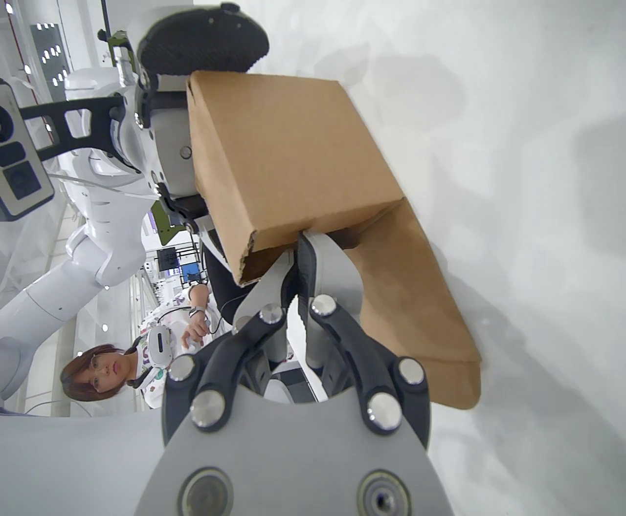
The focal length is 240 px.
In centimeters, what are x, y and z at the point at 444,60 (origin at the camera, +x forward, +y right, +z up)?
(8.1, 5.0, 6.8)

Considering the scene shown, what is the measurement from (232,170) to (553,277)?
0.117m

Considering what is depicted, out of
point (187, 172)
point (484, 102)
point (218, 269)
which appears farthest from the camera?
point (218, 269)

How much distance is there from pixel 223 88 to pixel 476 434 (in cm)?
20.1

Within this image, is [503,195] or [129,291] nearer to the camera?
[503,195]

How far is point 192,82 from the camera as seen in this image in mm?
98

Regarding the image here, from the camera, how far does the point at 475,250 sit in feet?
0.291

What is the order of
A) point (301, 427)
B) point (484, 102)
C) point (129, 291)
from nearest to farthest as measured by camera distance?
point (301, 427) < point (484, 102) < point (129, 291)

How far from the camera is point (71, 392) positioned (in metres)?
0.686

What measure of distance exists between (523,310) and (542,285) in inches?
0.47

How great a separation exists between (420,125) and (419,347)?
111mm

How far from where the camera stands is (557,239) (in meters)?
0.065

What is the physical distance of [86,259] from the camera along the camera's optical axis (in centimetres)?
37.3

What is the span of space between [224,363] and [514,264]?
101 mm

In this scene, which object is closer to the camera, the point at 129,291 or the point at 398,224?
the point at 398,224

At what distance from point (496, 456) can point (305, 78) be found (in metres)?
0.209

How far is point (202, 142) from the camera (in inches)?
4.32

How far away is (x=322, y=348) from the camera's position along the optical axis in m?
0.082

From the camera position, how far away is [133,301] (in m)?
4.957

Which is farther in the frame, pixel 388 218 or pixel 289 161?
pixel 388 218

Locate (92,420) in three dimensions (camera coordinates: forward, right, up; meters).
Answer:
(0.321, -0.339, -0.276)

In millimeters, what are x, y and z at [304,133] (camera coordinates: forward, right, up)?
(107, -2, 51)

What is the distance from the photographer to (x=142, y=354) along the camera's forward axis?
84.4cm
